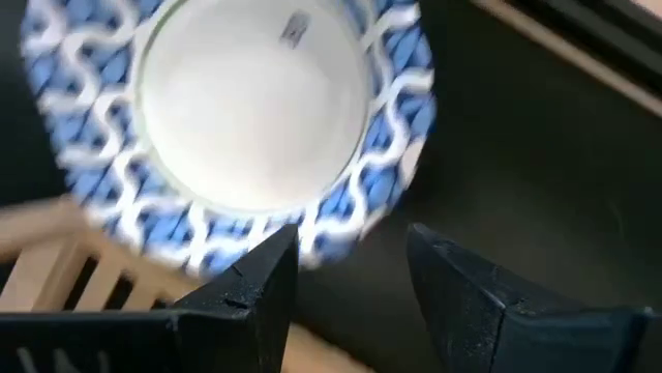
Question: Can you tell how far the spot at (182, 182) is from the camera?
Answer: 19 centimetres

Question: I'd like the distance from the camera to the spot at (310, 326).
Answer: 20 centimetres

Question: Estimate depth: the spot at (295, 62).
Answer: 19 centimetres

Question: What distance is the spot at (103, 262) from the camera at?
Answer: 20 centimetres

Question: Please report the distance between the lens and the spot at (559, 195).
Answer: 18 centimetres

